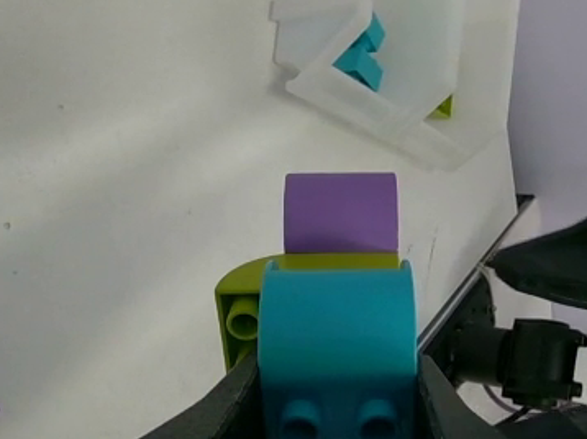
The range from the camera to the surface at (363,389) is 0.122 m.
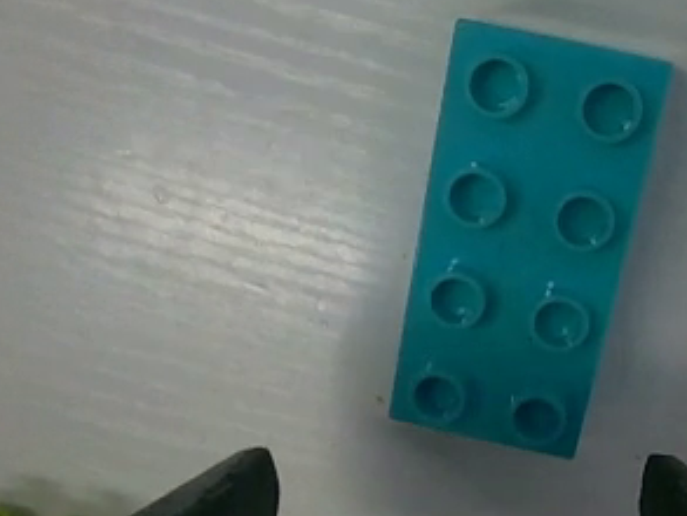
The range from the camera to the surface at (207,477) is 0.134 m.
